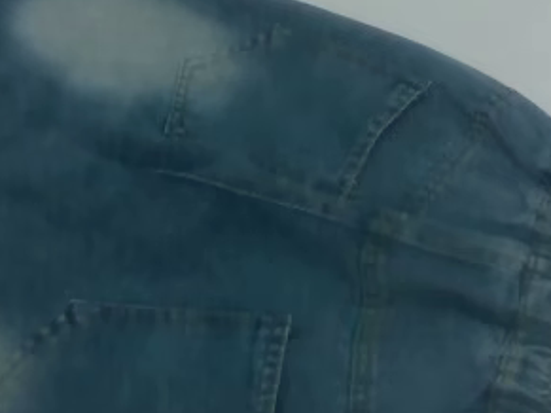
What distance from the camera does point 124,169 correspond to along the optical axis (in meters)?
0.618

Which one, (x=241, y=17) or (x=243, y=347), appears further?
(x=241, y=17)

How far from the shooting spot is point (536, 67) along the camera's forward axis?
0.682 m

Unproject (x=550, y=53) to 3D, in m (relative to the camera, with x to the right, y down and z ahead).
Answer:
(0.161, -0.089, 0.691)

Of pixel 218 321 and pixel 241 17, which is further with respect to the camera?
pixel 241 17

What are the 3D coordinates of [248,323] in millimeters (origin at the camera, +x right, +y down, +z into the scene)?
(-12, 54, 536)

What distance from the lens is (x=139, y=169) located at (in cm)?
62.0

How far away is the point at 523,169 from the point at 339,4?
0.611 feet

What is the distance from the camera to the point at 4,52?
68.9 cm

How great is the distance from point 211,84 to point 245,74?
2.1cm

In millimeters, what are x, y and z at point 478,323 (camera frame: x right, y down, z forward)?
(94, 54, 535)

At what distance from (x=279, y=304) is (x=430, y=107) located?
160 mm

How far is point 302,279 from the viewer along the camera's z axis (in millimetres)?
559

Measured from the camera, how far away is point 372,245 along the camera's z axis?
56.9cm

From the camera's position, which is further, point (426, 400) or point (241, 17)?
point (241, 17)

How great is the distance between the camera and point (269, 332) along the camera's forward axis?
1.741 ft

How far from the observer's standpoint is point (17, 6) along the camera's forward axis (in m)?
0.719

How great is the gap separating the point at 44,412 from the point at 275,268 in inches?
5.24

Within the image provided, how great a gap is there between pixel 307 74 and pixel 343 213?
4.53 inches

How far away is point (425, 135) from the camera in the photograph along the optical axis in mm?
625

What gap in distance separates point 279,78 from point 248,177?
0.278ft
